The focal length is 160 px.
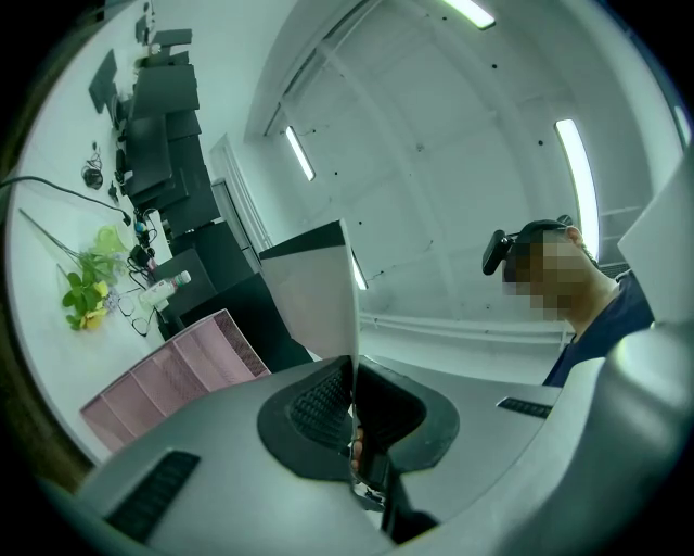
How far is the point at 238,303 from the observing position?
0.490 m

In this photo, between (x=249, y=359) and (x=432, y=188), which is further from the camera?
(x=432, y=188)

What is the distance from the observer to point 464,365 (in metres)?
1.683

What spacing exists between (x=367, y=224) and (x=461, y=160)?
1746mm

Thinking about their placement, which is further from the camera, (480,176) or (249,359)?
(480,176)

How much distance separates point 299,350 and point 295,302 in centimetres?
54.5

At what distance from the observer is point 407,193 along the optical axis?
207.7cm

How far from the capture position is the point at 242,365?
40.0cm

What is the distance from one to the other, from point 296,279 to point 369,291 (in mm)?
3390

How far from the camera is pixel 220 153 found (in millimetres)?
2511

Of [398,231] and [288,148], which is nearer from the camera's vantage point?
[398,231]

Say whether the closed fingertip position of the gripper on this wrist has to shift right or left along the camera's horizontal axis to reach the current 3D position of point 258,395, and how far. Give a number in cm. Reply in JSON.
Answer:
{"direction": "left", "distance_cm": 4.7}

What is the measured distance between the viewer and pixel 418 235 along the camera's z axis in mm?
2261

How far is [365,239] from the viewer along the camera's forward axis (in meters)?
2.983

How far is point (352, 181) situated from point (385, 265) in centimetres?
159.1

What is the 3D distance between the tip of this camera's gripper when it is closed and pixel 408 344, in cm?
276.4

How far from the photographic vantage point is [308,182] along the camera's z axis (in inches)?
121.24

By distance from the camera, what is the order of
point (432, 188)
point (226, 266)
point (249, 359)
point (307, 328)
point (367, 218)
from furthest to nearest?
1. point (367, 218)
2. point (432, 188)
3. point (226, 266)
4. point (249, 359)
5. point (307, 328)

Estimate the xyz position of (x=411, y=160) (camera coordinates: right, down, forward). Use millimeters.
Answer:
(829, -1526, 1791)

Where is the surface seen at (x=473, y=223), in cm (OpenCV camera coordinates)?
(153.3, -66.1, 166.3)

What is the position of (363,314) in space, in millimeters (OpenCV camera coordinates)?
(349, 817, 3519)

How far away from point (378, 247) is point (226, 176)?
3.540 meters

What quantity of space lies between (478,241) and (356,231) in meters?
2.041

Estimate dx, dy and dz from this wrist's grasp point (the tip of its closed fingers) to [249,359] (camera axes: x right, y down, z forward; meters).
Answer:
(-0.303, 0.197, 0.311)

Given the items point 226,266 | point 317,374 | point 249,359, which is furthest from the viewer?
point 226,266

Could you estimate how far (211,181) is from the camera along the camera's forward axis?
253.3 cm

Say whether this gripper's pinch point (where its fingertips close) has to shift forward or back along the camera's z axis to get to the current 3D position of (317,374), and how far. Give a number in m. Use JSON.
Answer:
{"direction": "back", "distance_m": 0.032}
